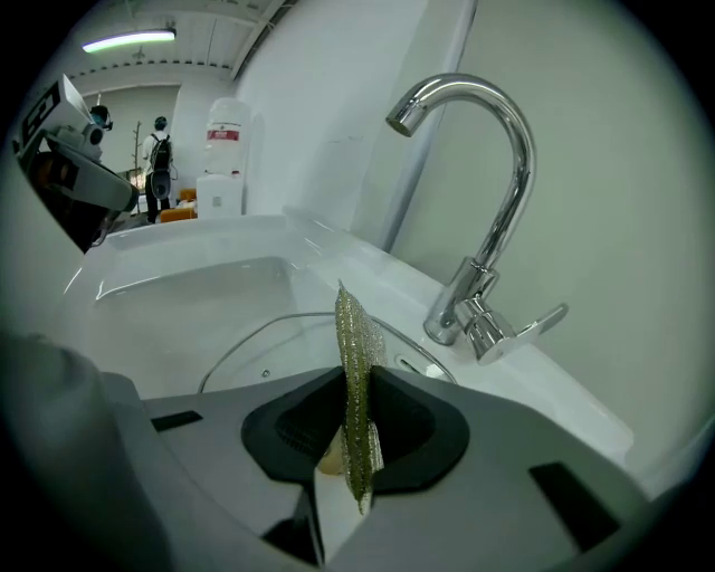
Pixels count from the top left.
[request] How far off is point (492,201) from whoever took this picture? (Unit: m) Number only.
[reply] 0.273
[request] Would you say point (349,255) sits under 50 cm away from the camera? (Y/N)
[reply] Y
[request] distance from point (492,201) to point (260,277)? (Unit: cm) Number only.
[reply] 48.0
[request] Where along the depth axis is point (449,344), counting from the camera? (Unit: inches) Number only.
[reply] 7.8
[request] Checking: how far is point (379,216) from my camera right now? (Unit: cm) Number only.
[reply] 38.8
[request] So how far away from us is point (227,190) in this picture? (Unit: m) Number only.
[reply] 0.802
